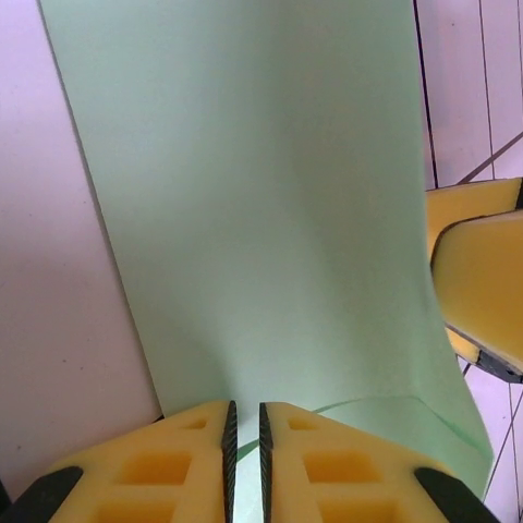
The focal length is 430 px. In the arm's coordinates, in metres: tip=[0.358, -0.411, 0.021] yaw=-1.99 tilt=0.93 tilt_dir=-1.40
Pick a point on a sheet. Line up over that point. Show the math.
Sheet: at (266, 196)
Spot straight below the gripper: (216, 410)
Gap right in the image ≈ 0.016 m
Gap up in the image ≈ 0.052 m
Image right, in the arm's axes = (cos(yaw), sin(yaw)) = (cos(-1.99), sin(-1.99)) = (-0.407, -0.913)
Image up, in the arm's axes = (-sin(yaw), cos(yaw)) = (0.913, -0.407)
Move = gap right · image right + gap up · image up = 0.016 · (-0.407, -0.913) + 0.052 · (0.913, -0.407) = (0.041, -0.036) m
Target = tip + move = (0.358, -0.411) + (0.041, -0.036) = (0.399, -0.447) m
Distance to move = √(0.041² + (-0.036)²) = 0.055 m
Already lined up (within 0.02 m)? 0.055 ≥ 0.02, so no
